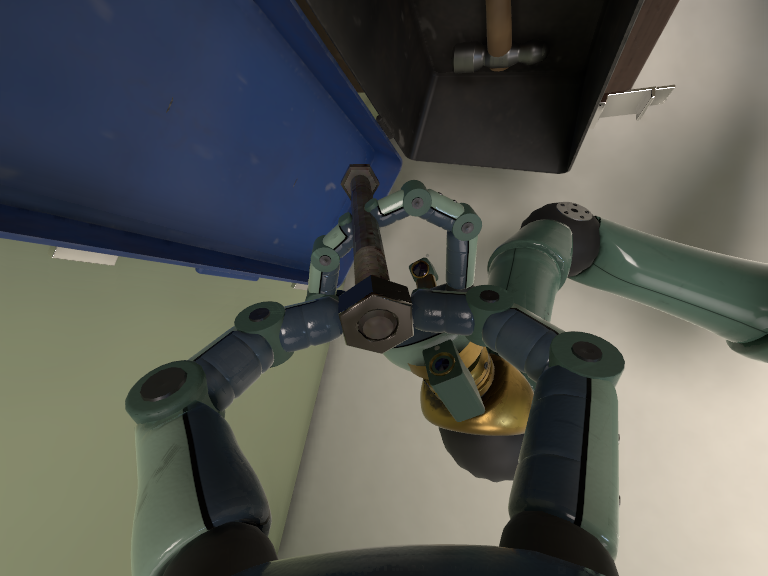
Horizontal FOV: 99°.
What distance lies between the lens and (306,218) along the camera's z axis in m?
0.426

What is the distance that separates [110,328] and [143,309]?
0.108 feet

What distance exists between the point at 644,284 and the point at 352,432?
58.2cm

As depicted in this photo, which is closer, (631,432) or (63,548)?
(63,548)

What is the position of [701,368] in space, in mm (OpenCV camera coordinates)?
(486, 123, 499)

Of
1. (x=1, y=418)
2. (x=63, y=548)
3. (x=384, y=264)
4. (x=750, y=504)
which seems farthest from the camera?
(x=750, y=504)

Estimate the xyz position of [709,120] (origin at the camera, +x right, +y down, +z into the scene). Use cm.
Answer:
(51.9, -26.7, 51.9)

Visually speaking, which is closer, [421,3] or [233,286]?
[421,3]

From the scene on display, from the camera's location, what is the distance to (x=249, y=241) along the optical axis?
1.195ft

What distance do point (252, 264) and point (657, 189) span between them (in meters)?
0.636

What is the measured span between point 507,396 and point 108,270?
14.01 inches

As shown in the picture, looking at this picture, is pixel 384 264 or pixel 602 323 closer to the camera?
pixel 384 264

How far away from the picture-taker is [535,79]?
0.403 meters

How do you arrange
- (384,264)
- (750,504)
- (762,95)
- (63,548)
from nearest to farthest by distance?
(384,264) < (63,548) < (750,504) < (762,95)

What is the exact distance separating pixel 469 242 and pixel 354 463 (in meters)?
0.685

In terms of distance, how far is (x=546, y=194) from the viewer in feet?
1.953

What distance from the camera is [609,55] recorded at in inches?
9.06

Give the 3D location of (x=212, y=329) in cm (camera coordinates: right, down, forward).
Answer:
(-22.5, 5.5, 42.8)

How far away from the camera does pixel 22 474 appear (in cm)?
28.0

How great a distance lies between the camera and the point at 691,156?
0.524m

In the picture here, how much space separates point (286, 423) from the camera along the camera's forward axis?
25.32 inches

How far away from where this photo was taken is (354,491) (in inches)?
26.82

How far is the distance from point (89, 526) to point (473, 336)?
0.486m
